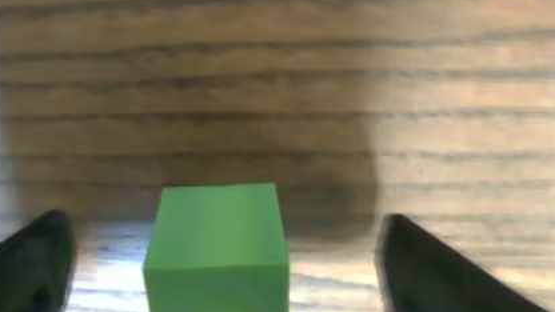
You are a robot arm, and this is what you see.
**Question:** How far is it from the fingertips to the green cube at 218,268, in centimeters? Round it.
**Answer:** 3 cm

